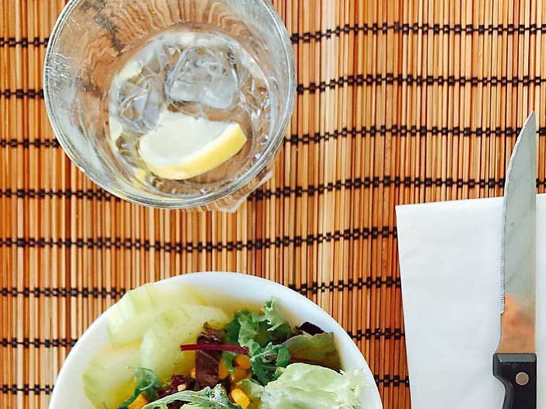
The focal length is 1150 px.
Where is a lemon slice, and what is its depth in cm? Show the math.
Location: (189, 145)
Edges: (138, 152), (246, 138)
Size in pixels = √((246 − 138)² + (152 − 138)²) = 109 px
Actual size ≈ 4.9 cm
Depth = focal length × actual size / size in pixels = 1150 × 4.9 / 109 = 51.7 cm
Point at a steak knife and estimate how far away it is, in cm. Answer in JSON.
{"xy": [518, 313], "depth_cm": 52.1}
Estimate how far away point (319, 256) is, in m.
0.541
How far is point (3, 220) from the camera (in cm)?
54.5
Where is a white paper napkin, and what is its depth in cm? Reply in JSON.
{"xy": [474, 330], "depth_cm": 52.6}
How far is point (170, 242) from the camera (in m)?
0.545
